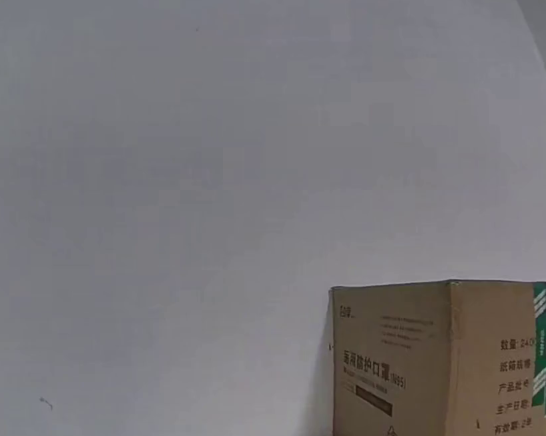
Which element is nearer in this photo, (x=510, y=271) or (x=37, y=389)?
(x=37, y=389)

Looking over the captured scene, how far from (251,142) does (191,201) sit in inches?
10.94

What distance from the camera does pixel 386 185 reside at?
1315 mm

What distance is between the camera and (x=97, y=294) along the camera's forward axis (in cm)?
103.2

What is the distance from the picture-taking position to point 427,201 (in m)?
1.343

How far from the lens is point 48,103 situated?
1127 millimetres

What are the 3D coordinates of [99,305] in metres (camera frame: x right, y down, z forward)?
(-0.516, 0.246, 1.027)

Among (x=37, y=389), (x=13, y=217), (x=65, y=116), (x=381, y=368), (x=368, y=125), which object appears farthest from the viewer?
(x=368, y=125)

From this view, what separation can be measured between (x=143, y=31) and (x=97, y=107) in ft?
1.144

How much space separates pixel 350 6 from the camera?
1463mm

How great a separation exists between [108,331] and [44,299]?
0.756 ft

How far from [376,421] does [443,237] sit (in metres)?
0.769

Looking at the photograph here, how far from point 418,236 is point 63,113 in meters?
1.279

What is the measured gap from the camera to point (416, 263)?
4.213 feet

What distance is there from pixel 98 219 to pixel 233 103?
0.581 metres

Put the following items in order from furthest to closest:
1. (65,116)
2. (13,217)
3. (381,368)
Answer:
(65,116) → (13,217) → (381,368)

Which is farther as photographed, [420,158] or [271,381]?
[420,158]

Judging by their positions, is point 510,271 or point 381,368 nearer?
point 381,368

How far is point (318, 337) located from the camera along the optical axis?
115.5 cm

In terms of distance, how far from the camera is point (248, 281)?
114.2 centimetres

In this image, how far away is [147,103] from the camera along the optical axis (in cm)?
119.7

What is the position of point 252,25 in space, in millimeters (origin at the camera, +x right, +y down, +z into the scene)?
(-55, -734, 1345)

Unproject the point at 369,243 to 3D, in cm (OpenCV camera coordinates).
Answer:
(32.4, 7.7, 125.8)
